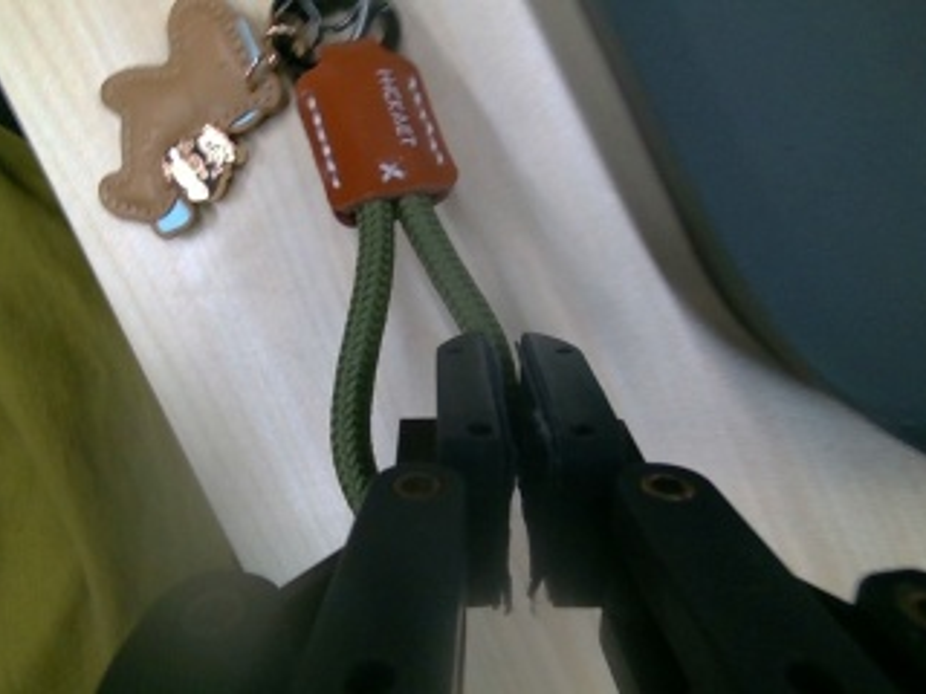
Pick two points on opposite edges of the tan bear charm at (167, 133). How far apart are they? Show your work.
Actual size ≈ 5.5 cm
Edges: (104, 205), (252, 39)
Apparent size = sqrt((252 - 104)^2 + (205 - 39)^2) = 222 px
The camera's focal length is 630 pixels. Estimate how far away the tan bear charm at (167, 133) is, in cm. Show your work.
Depth = focal length * actual size / apparent size = 630 * 5.5 / 222 = 15.6 cm
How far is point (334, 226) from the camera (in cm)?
14.9
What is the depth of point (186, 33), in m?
0.14
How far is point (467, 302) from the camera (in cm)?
10.8
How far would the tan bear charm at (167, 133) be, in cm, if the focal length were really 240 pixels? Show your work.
Depth = focal length * actual size / apparent size = 240 * 5.5 / 222 = 5.9 cm
